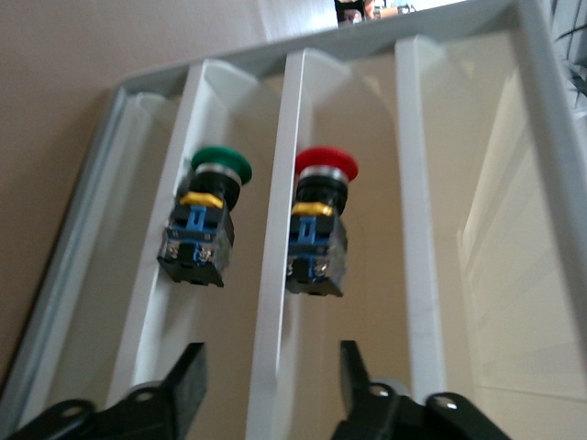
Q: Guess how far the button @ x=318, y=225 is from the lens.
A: 7.2in.
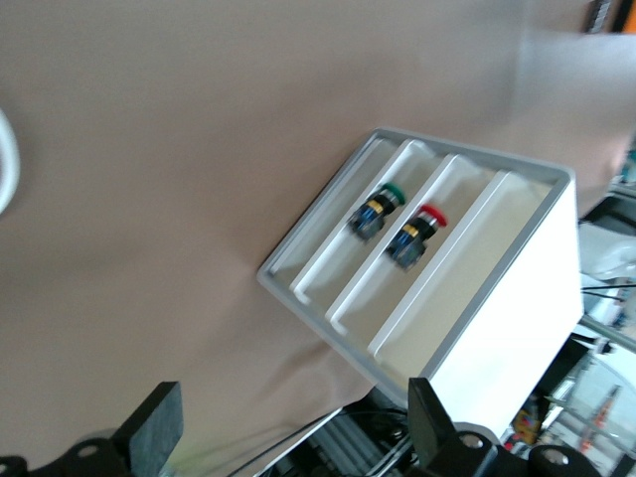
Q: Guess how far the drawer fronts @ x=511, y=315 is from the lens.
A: 16.0in.
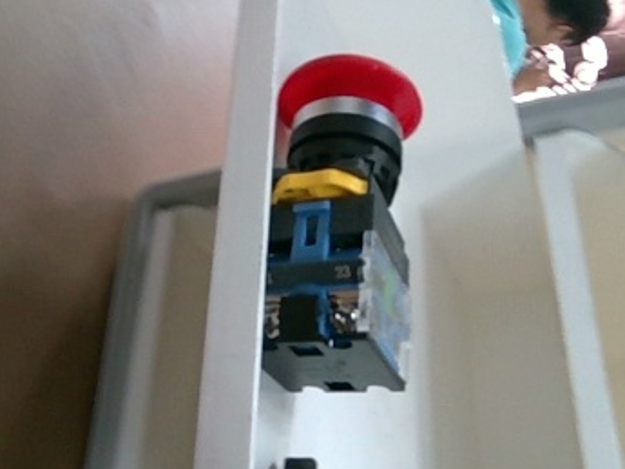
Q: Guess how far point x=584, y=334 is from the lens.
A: 10.9in.
